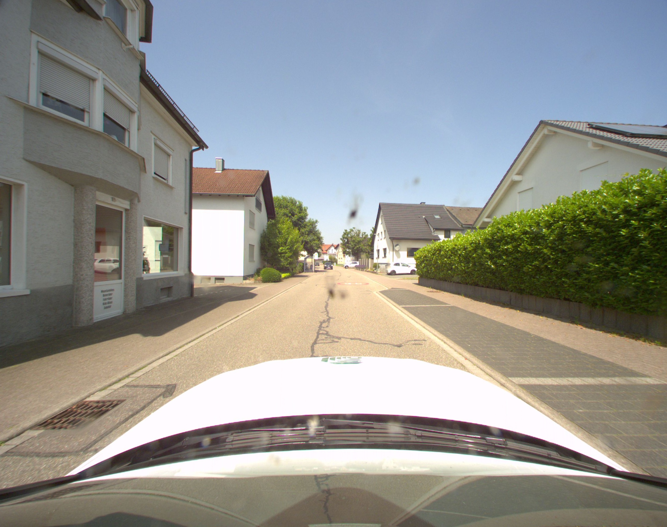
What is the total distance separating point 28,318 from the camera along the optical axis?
14.7 feet

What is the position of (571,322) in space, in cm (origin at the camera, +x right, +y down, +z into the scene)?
(564, 143, 602)

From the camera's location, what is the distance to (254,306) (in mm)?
8852

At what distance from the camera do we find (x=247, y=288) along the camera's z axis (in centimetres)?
1464

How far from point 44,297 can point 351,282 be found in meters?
15.8

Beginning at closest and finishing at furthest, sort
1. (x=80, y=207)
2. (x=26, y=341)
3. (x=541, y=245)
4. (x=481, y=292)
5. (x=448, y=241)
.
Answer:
(x=26, y=341) → (x=80, y=207) → (x=541, y=245) → (x=481, y=292) → (x=448, y=241)

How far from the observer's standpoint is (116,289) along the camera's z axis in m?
6.46

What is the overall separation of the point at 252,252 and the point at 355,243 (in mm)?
44949

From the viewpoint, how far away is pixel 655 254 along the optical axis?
435 centimetres

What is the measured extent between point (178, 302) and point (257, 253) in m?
14.3

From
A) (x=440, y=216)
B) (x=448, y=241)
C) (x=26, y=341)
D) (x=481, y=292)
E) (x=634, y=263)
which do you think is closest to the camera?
(x=26, y=341)

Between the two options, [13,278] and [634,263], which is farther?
[634,263]

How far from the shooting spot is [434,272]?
45.8ft

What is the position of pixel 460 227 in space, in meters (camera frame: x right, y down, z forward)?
(15.54, -4.31, 31.77)

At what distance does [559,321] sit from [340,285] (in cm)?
1208

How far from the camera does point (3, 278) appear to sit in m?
4.89

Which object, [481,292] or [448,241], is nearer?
[481,292]

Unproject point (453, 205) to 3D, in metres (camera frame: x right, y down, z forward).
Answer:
(16.78, -8.11, 36.50)

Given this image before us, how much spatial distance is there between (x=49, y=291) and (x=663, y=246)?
11.2m

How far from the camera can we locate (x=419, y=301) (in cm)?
958

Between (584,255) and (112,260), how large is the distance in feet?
38.4

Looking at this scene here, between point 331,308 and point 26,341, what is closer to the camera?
point 26,341

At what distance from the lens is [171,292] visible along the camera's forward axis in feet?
30.5
